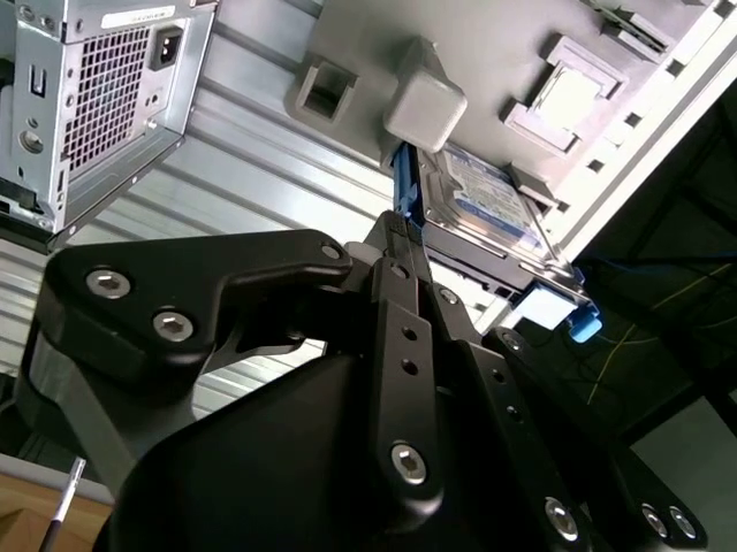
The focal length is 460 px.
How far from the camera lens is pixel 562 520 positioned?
0.066 m

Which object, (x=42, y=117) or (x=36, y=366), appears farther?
(x=42, y=117)

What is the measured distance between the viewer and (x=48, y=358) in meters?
0.073

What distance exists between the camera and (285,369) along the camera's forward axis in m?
0.496

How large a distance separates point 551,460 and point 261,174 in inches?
13.17

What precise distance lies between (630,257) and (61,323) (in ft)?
4.708

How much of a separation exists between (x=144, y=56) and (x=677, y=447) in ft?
6.313

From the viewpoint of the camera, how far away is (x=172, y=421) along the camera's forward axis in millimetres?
70

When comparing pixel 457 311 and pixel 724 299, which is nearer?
pixel 457 311

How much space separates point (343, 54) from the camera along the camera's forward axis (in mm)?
312

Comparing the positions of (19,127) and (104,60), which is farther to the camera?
(104,60)

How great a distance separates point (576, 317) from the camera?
238 mm

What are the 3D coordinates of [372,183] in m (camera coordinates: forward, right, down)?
(0.372, 0.005, -0.074)

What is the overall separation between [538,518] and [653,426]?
196.1 centimetres

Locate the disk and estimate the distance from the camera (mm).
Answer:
[489, 207], 264 mm

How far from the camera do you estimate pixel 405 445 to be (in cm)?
6.8

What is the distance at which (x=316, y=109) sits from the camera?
299mm

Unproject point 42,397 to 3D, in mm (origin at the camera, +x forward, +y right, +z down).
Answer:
(79, -57, 22)

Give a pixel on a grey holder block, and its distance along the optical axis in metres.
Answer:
(426, 104), 0.193 metres
